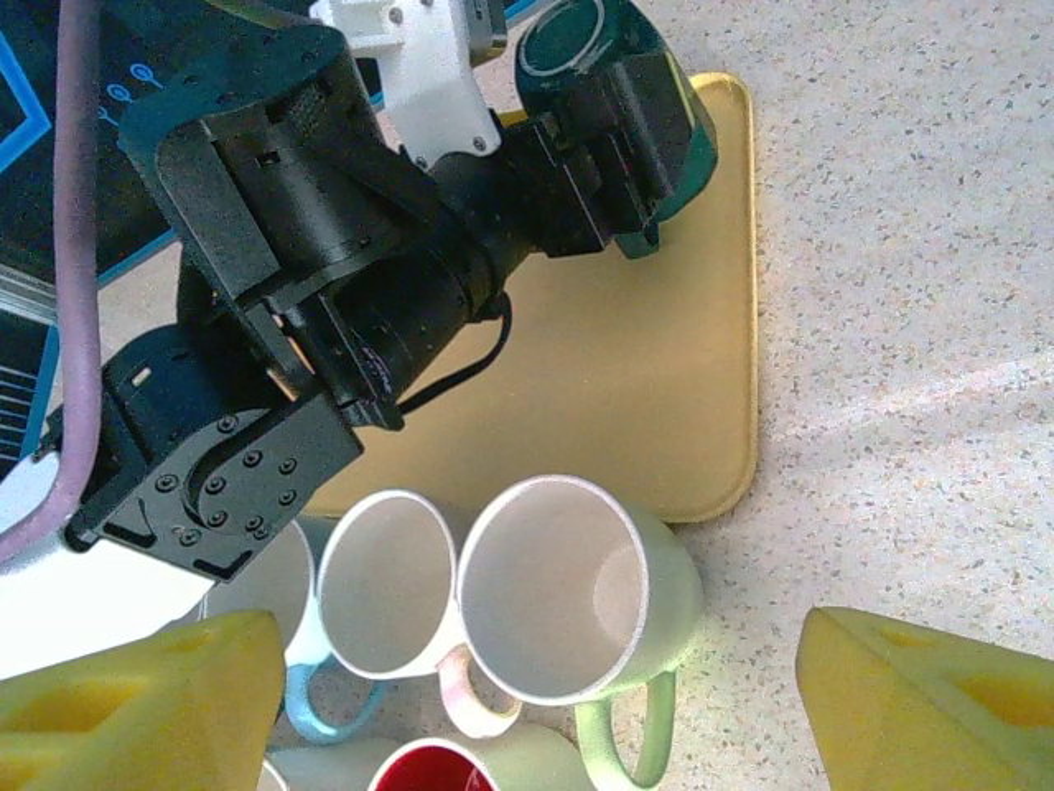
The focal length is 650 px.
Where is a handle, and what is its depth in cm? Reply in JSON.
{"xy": [478, 720], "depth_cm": 25.6}
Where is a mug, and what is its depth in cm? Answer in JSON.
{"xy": [580, 592], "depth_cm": 33.2}
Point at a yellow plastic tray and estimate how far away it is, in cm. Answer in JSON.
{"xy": [620, 386], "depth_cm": 36.2}
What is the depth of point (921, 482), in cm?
27.4
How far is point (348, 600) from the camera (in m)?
0.305
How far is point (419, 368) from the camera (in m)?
0.225
